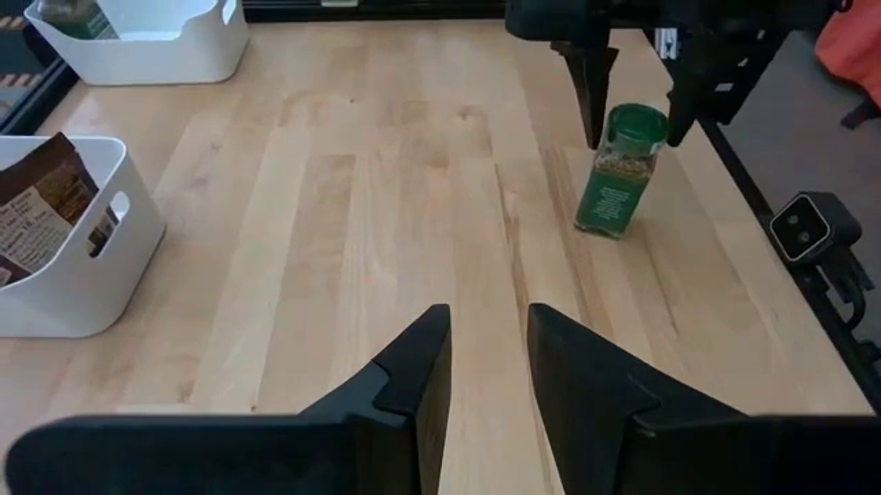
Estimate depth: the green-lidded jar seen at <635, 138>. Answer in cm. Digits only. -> 31.1
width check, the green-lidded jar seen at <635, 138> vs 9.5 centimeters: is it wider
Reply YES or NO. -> NO.
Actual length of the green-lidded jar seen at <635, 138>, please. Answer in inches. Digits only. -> 4.3
